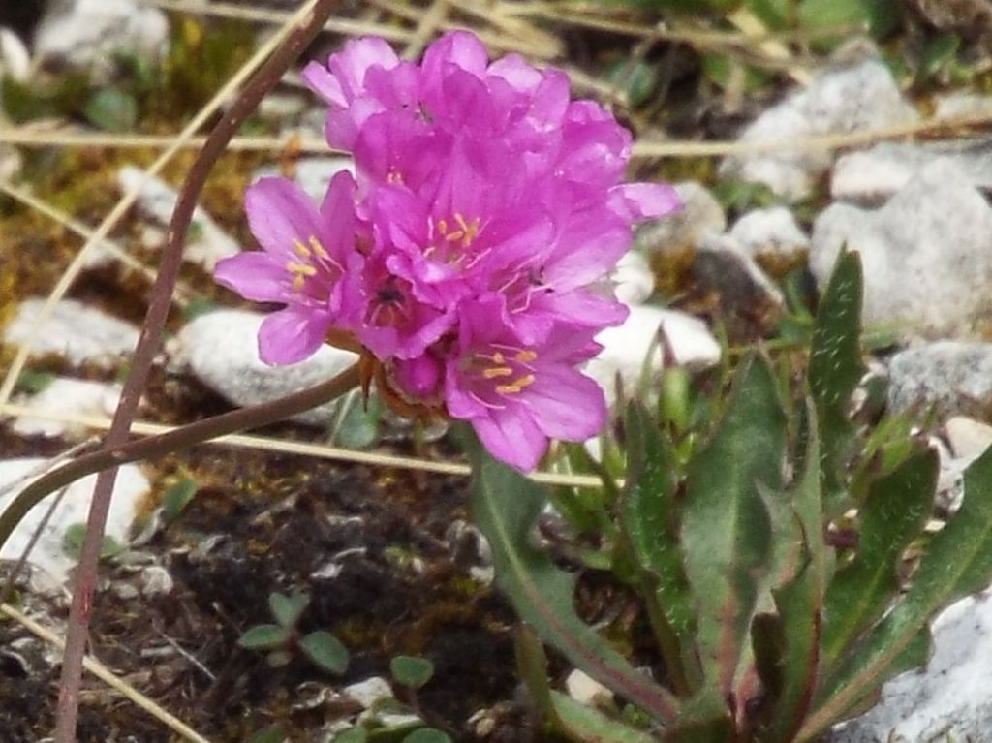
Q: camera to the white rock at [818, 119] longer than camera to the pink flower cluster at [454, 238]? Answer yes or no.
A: Yes.
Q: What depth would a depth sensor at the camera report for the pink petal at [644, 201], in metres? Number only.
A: 0.141
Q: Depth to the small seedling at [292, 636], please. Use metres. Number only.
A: 0.163
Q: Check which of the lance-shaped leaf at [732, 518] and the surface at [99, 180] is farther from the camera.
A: surface at [99, 180]
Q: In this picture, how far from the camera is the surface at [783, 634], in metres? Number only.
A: 0.146
